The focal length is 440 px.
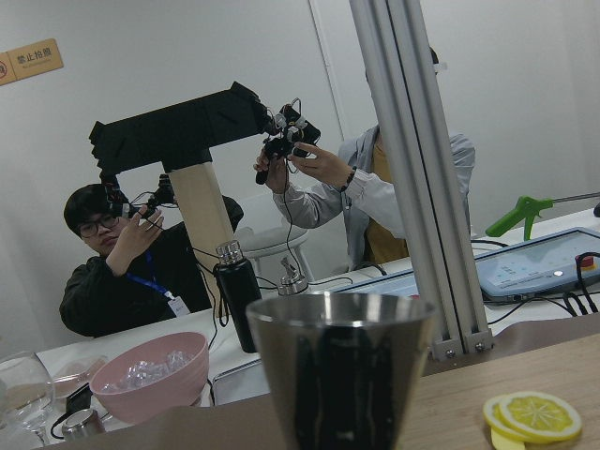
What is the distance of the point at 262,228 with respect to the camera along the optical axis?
2400 mm

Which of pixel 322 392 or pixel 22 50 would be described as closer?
pixel 322 392

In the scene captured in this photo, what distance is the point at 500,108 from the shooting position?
231.8 centimetres

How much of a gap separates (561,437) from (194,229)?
0.92 m

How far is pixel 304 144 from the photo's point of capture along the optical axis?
111.1 cm

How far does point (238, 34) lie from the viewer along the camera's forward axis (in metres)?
2.24

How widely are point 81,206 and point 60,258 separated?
114.1 centimetres

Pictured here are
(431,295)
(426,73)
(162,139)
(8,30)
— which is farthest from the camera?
(8,30)

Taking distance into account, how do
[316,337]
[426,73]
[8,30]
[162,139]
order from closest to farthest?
[316,337] < [426,73] < [162,139] < [8,30]

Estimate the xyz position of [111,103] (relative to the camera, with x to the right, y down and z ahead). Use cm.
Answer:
(-99.2, -64.9, 228.1)

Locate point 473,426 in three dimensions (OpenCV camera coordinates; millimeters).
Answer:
(143, 164, 359)

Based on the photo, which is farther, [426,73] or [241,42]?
[241,42]

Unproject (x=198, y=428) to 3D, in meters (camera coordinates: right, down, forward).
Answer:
(-0.115, 0.227, 0.490)

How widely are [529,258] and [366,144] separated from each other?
27.82 inches

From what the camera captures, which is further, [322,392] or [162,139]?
[162,139]

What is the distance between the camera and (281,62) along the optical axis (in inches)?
89.40

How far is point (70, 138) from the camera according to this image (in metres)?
2.30

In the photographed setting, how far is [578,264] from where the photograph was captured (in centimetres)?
59.0

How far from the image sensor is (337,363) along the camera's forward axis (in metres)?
0.18

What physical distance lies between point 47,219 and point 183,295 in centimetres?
137.3

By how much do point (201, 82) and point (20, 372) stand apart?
1.94 m

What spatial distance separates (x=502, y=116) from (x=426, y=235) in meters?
2.18

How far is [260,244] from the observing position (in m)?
2.11
